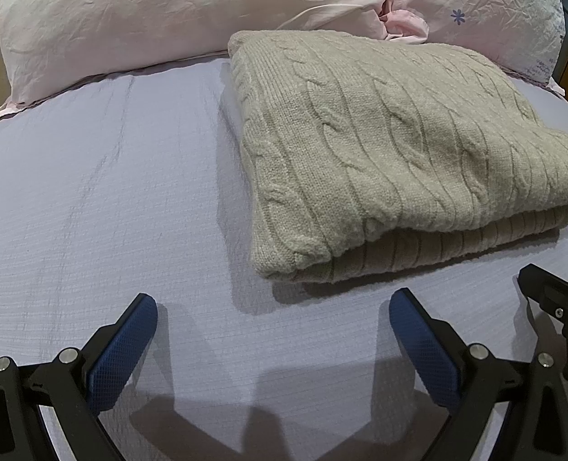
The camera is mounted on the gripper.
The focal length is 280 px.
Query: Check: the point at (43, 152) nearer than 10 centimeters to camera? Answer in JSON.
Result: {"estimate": false}
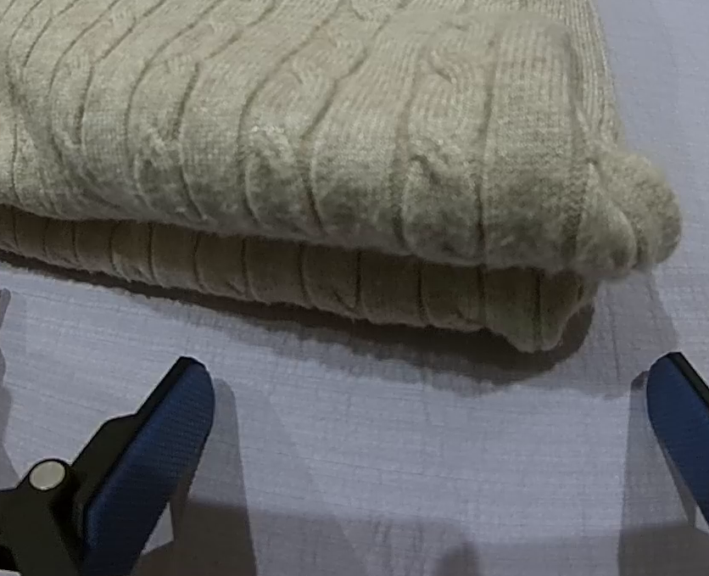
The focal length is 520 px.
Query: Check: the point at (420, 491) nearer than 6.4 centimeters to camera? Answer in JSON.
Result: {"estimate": false}
